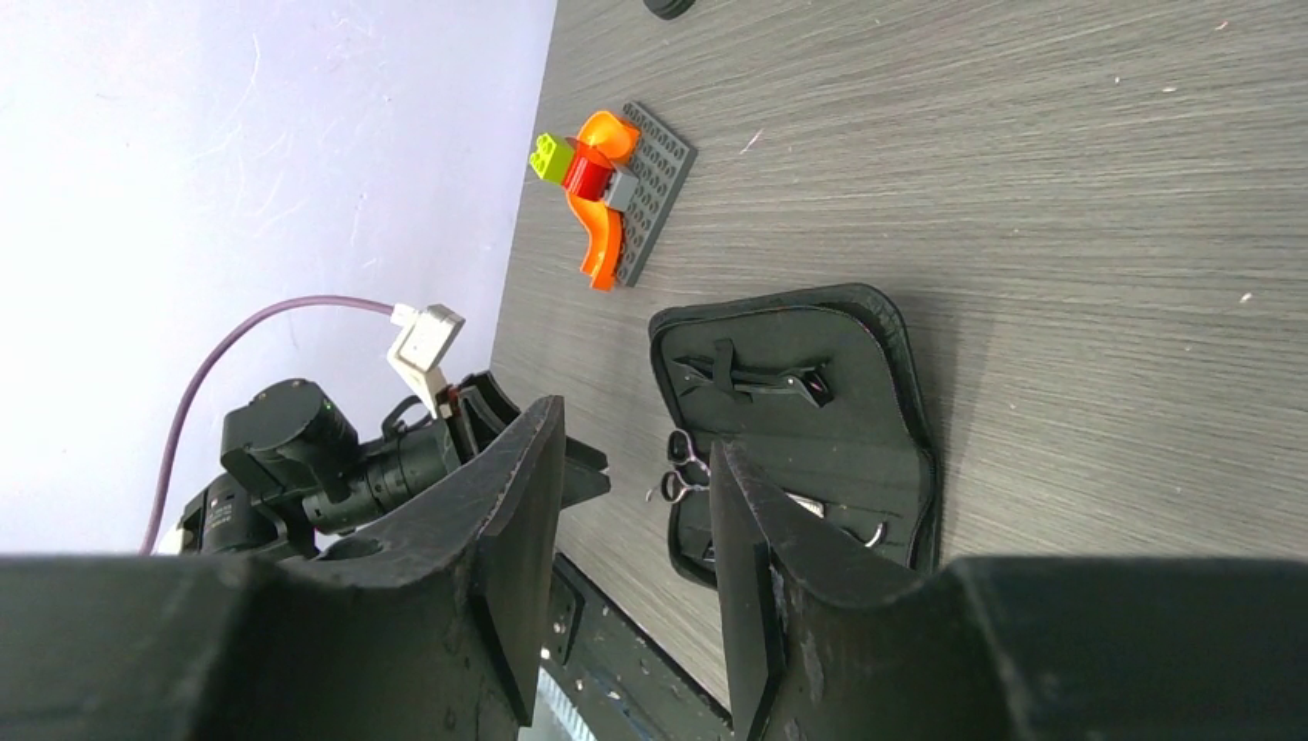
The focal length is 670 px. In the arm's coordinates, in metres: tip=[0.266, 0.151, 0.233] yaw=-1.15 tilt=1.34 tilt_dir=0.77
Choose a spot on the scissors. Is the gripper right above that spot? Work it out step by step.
Scissors: at (674, 487)
Spot straight below the gripper: (1087, 498)
Error right in the image: about -0.271 m
Error up in the image: about 0.027 m
Image right, in the arm's axes = (cos(yaw), sin(yaw)) = (cos(-1.15), sin(-1.15)) = (0.408, -0.913)
Image up, in the arm's axes = (-sin(yaw), cos(yaw)) = (0.913, 0.408)
Move = error right * image right + error up * image up = -0.271 * (0.408, -0.913) + 0.027 * (0.913, 0.408) = (-0.086, 0.258) m
Goal = tip + move = (0.266, 0.151) + (-0.086, 0.258) = (0.180, 0.409) m
Distance to move = sqrt((-0.086)^2 + 0.258^2) = 0.272 m
Lined up (within 0.02 m)? 0.272 >= 0.02, so no
